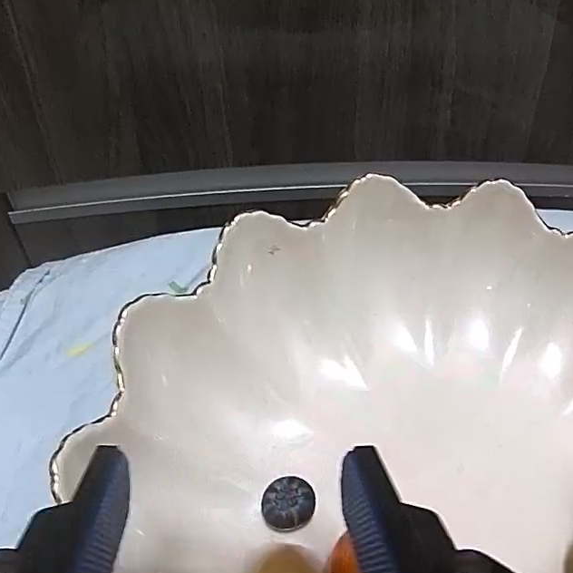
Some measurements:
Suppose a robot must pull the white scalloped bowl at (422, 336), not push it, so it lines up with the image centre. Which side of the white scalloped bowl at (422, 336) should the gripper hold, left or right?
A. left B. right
A.

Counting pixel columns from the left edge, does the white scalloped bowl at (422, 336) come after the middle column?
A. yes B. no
A.

